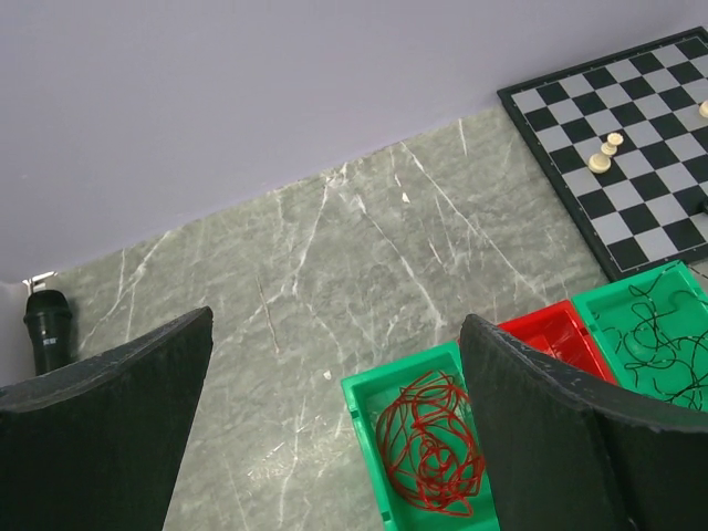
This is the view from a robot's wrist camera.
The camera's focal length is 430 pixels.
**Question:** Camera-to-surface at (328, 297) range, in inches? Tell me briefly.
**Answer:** Roughly 21.2 inches from the viewpoint.

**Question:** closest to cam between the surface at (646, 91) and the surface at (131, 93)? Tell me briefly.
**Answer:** Looks like the surface at (131, 93).

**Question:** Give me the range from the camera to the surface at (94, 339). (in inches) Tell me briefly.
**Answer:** That's 21.6 inches.

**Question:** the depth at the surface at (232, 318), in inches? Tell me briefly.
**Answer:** It's roughly 21.3 inches from the lens.

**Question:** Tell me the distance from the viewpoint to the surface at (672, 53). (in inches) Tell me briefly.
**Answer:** 23.9 inches or so.

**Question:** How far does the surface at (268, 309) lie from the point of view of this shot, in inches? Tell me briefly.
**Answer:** Looks like 21.3 inches.

